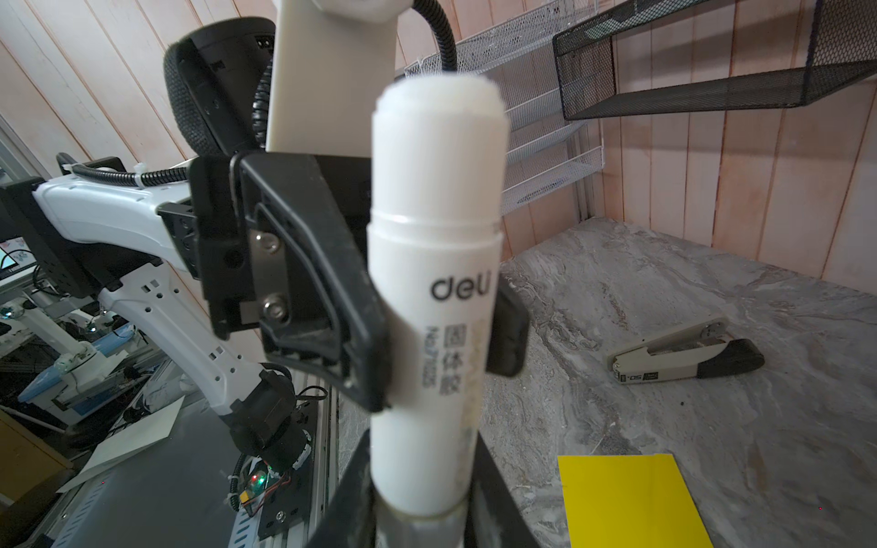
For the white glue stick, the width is 0.020 meters.
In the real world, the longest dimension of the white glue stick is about 0.076 meters.
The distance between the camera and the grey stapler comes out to 0.367 meters.
